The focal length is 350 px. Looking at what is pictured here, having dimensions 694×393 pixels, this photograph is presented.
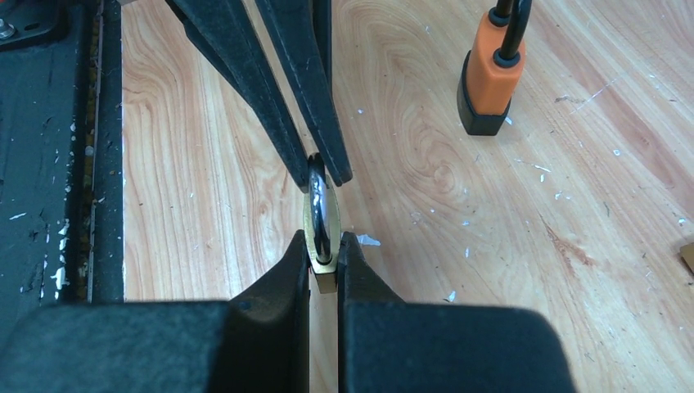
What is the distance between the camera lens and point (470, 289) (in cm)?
15.2

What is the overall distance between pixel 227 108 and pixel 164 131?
3.9 centimetres

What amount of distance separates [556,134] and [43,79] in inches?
12.66

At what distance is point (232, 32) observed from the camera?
8.0 cm

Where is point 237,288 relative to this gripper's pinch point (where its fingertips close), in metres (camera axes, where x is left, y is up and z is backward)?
(0.043, -0.024, -0.014)

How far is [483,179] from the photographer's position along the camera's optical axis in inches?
6.81

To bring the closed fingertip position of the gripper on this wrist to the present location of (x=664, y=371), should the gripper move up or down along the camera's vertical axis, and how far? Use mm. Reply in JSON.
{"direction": "down", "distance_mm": 47}

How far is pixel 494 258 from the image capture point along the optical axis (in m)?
0.157

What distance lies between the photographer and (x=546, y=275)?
15.1 centimetres

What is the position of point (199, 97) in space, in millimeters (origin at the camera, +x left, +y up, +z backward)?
(89, 60, -216)

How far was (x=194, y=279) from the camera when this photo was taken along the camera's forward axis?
167 mm

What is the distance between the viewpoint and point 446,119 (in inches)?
7.50

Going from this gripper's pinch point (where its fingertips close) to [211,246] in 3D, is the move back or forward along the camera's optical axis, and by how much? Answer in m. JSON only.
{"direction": "forward", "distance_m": 0.024}

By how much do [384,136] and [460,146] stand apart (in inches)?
1.57

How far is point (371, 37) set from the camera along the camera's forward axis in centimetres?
22.3

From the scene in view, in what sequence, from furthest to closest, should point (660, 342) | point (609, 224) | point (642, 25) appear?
point (642, 25)
point (609, 224)
point (660, 342)

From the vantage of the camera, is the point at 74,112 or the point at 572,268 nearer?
the point at 572,268

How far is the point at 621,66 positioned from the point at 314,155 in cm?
19.7

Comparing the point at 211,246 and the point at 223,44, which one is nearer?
the point at 223,44

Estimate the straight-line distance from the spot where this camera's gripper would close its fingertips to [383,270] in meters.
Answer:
0.030

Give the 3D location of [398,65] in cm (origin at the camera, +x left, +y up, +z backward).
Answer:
(-3.3, 7.7, -21.0)

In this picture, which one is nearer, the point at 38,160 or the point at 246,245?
the point at 246,245

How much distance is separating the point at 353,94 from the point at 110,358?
19.0cm

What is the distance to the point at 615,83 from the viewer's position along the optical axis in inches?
7.46

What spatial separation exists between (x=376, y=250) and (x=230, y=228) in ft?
0.241

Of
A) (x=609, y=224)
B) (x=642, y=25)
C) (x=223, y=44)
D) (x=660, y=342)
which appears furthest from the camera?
(x=642, y=25)

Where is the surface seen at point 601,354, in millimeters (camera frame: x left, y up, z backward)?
(-101, -63, -136)
